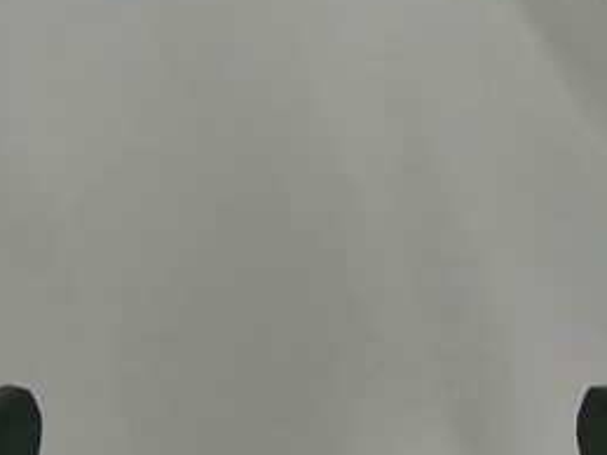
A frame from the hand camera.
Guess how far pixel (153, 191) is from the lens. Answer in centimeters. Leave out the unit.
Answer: 41.1
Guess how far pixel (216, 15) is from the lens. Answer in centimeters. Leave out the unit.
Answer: 41.8
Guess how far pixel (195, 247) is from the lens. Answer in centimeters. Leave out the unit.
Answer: 40.0
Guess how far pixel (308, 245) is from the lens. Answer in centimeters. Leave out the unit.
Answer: 38.6
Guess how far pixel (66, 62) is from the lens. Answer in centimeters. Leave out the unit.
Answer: 43.5
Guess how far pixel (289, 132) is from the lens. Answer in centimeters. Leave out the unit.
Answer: 39.8
